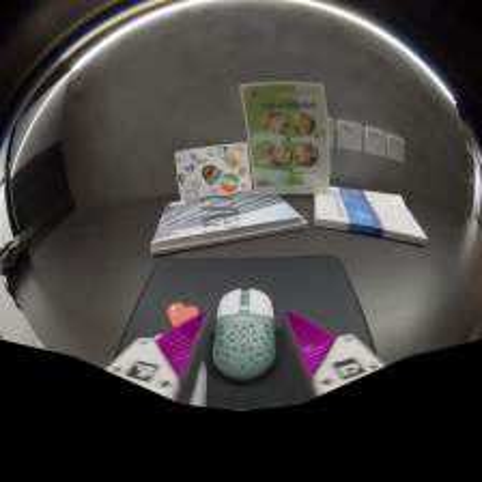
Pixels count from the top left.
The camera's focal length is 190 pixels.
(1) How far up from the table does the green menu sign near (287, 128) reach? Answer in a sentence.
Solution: As it sits, the green menu sign near (287, 128) is 309 millimetres tall.
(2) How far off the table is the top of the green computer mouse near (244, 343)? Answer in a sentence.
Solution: The top of the green computer mouse near (244, 343) is 42 millimetres above the table.
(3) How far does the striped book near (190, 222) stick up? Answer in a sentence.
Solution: As it sits, the striped book near (190, 222) is 26 millimetres tall.
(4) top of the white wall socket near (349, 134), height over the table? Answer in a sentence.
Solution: Measured up from the table, the highest point of the white wall socket near (349, 134) is at 227 millimetres.
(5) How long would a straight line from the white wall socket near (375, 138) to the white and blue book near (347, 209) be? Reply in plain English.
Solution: Straight-line distance, the white wall socket near (375, 138) to the white and blue book near (347, 209): 324 millimetres.
